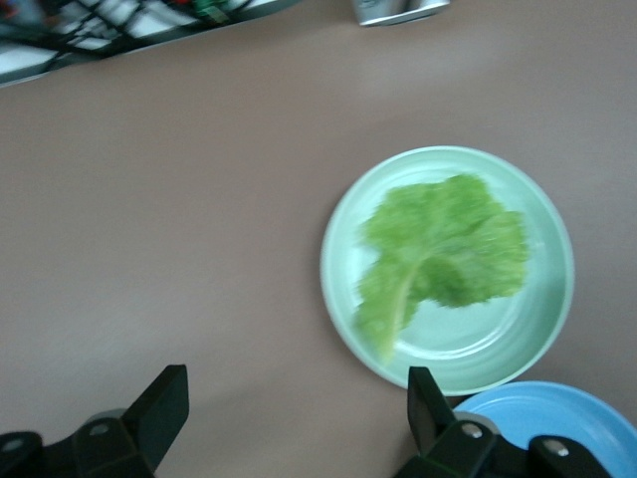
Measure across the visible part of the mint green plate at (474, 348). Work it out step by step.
Physical size ≈ 20.6 cm
Edges: (323, 246), (571, 292)
Apparent size = √((571 − 323)² + (292 − 246)²) = 252 px
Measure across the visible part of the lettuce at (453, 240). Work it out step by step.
Physical size ≈ 14.1 cm
Edges: (358, 290), (511, 211)
Apparent size = √((511 − 358)² + (290 − 211)²) = 172 px
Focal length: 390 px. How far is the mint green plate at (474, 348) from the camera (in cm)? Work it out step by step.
Distance from the camera = focal length × physical size ÷ apparent size = 390 × 20.6 ÷ 252 = 31.9 cm
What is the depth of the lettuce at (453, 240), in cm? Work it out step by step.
Distance from the camera = focal length × physical size ÷ apparent size = 390 × 14.1 ÷ 172 = 32.0 cm
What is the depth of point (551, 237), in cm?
32.0
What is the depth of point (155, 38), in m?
0.353
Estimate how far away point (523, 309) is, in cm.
31.9
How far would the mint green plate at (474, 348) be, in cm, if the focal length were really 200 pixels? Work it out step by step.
Distance from the camera = focal length × physical size ÷ apparent size = 200 × 20.6 ÷ 252 = 16.3 cm
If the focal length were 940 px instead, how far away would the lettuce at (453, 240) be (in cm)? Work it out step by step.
Distance from the camera = focal length × physical size ÷ apparent size = 940 × 14.1 ÷ 172 = 77.1 cm
